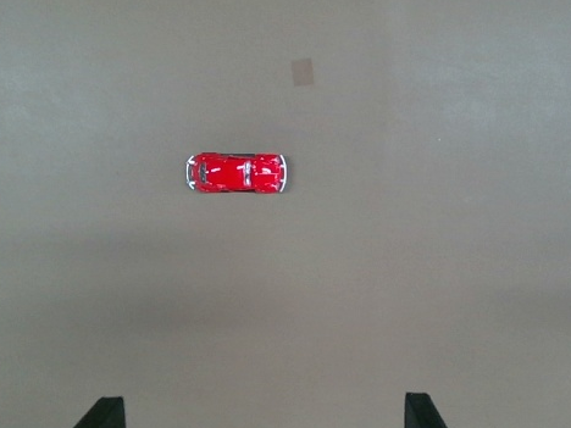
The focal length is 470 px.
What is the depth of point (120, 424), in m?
0.14
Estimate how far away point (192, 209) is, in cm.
57.5
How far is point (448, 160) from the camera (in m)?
0.55
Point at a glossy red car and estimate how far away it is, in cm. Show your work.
Location: (211, 171)
Endpoints: (185, 172), (285, 174)
Size in the image = √((285 - 185)² + (174 - 172)²) = 100 px
Actual size ≈ 11.8 cm
Depth = focal length · actual size / size in the image = 470 · 11.8 / 100 = 55.5 cm
